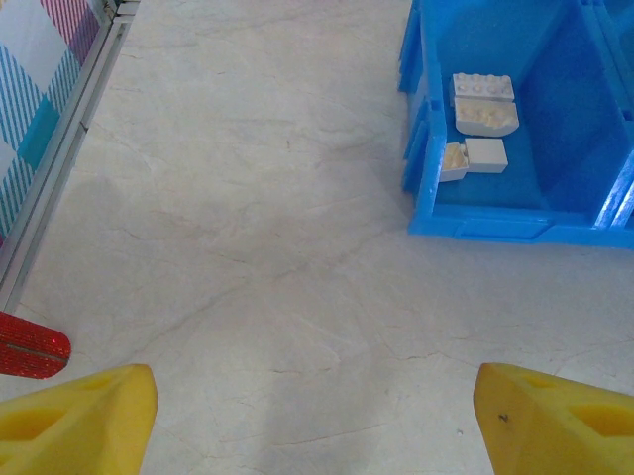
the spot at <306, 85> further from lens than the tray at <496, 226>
Yes
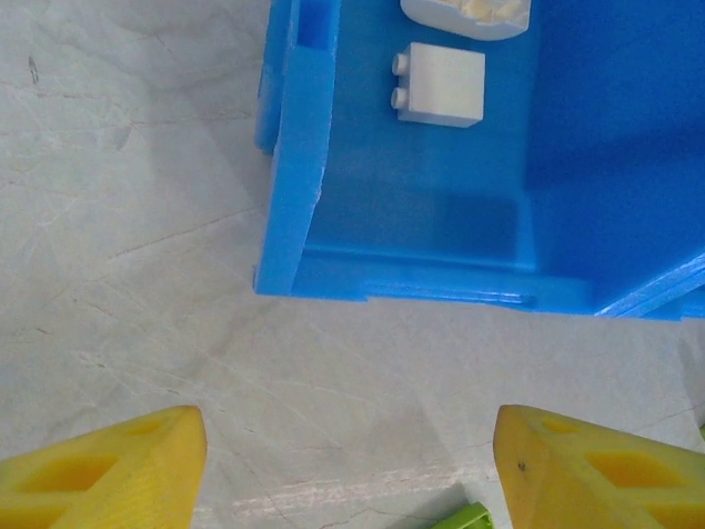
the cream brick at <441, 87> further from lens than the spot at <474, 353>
No
